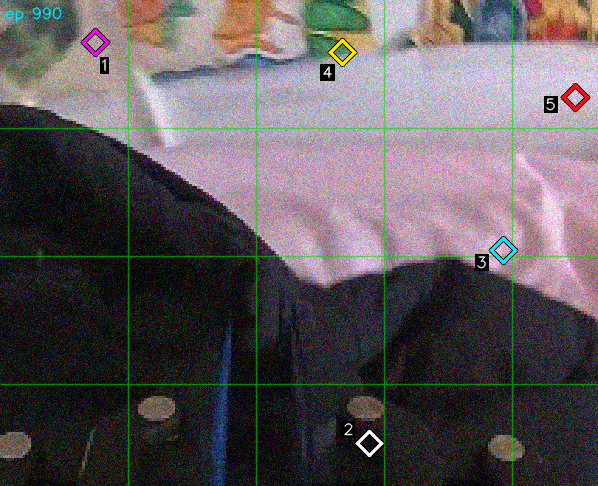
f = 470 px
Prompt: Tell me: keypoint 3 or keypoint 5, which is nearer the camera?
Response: Keypoint 3.

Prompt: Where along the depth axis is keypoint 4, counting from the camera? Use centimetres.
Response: 39.7 cm.

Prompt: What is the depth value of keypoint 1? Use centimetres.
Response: 47.8 cm.

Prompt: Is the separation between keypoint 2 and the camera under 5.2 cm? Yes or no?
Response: No.

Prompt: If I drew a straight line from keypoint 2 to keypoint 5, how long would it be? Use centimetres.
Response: 40.1 cm.

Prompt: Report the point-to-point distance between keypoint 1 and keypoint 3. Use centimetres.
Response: 48.1 cm.

